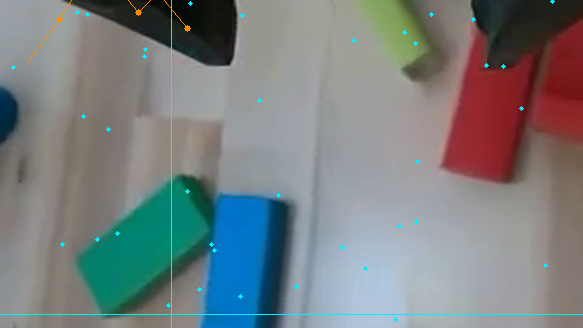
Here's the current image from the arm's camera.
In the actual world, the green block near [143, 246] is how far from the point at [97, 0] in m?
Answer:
0.203 metres
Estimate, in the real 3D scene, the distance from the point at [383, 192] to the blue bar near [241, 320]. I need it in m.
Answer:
0.073 metres
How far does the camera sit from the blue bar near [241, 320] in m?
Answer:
0.256 metres
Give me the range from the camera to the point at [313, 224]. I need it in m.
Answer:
0.263 metres
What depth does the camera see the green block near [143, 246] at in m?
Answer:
0.277 metres
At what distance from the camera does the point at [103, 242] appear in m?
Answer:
0.285 metres
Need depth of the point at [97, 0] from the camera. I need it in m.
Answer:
0.084 metres
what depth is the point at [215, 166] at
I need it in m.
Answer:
0.285 metres
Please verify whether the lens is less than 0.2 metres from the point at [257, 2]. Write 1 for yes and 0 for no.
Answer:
0
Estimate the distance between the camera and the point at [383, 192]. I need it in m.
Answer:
0.252 metres
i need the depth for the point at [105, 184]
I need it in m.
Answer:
0.307 metres
